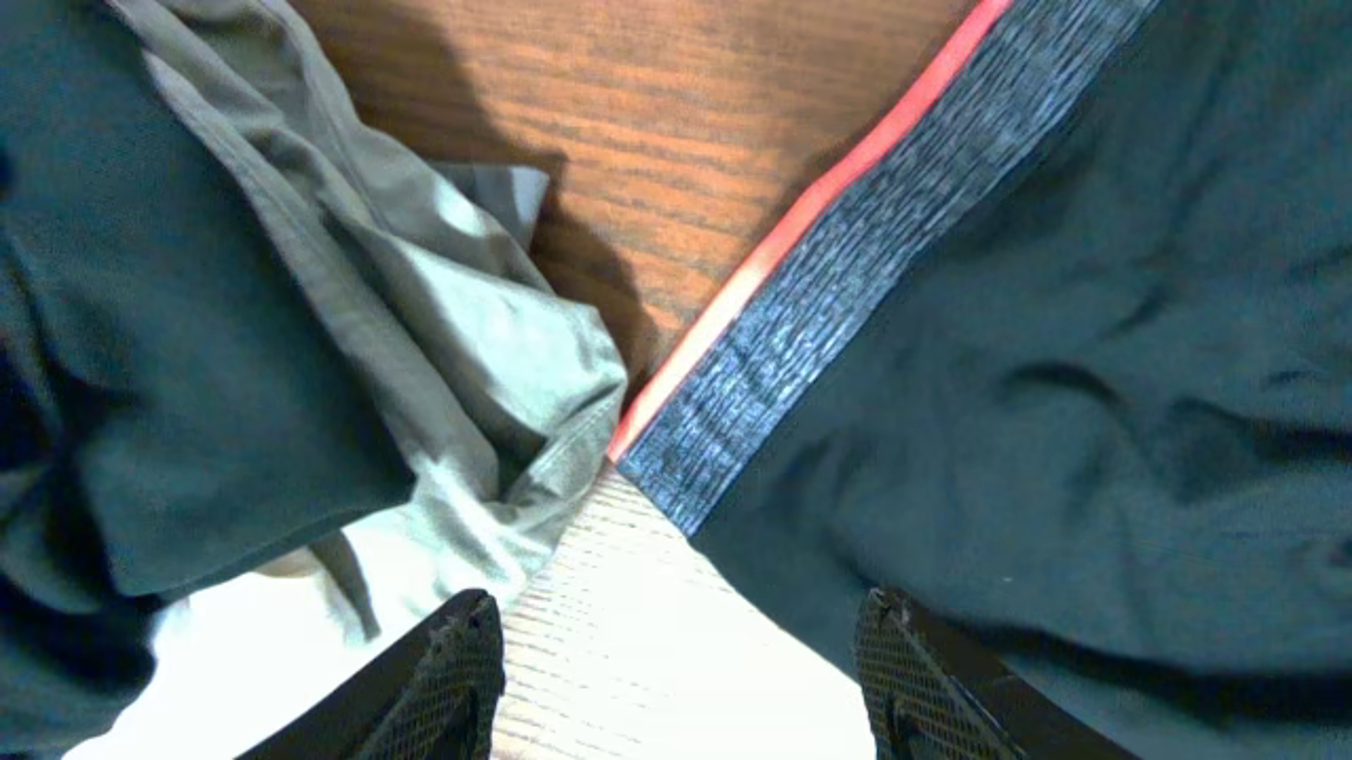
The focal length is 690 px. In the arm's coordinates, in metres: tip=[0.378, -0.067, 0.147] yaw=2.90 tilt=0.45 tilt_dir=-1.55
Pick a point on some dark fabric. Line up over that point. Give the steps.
Dark fabric: at (199, 450)
Going straight down, the gripper lands at: (731, 464)
Offset right in the picture ≈ -0.124 m
Offset up in the picture ≈ 0.015 m
Picture right, in the arm's axes = (cos(yaw), sin(yaw)) = (cos(2.90), sin(2.90)) = (-0.971, 0.239)
Picture up, in the arm's axes = (-sin(yaw), cos(yaw)) = (-0.239, -0.971)
Move = offset right × picture right + offset up × picture up = -0.124 × (-0.971, 0.239) + 0.015 × (-0.239, -0.971) = (0.117, -0.044) m
Target = tip + move = (0.378, -0.067) + (0.117, -0.044) = (0.495, -0.111) m
Distance to move = √(0.117² + (-0.044)²) = 0.125 m
Already lined up (within 0.02 m)? 0.125 ≥ 0.02, so no
